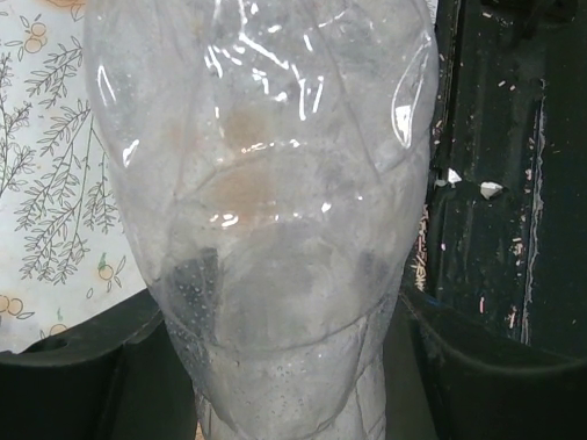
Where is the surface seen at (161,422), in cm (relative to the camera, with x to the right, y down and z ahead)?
(-2.8, 4.3, 9.7)

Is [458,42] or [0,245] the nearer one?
[0,245]

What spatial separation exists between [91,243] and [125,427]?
206 mm

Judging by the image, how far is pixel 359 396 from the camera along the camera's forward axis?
7.9 centimetres

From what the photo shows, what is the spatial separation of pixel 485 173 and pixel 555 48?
108 mm

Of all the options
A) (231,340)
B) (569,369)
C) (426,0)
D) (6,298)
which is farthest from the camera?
(426,0)

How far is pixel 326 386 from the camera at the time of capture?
7.0 centimetres

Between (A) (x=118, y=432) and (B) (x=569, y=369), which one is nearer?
(B) (x=569, y=369)

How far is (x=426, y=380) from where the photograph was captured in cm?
8.0

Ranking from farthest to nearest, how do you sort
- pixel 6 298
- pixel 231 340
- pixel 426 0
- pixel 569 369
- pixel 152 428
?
pixel 426 0, pixel 6 298, pixel 152 428, pixel 231 340, pixel 569 369

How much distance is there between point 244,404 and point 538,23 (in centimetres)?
34.8

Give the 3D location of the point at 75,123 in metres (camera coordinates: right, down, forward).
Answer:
(-0.127, -0.056, 0.263)

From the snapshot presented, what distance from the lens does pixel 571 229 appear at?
30.9cm

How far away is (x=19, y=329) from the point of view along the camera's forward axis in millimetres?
253

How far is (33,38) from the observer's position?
0.264 m

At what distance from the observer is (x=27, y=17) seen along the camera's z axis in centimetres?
26.4

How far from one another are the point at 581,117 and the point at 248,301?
0.337 m

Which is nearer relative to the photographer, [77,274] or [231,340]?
[231,340]

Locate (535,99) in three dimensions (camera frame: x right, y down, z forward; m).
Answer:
(0.169, -0.084, 0.313)

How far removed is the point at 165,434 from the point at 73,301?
18.6cm

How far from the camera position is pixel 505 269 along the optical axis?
0.303m

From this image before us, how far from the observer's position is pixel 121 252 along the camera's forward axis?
264mm
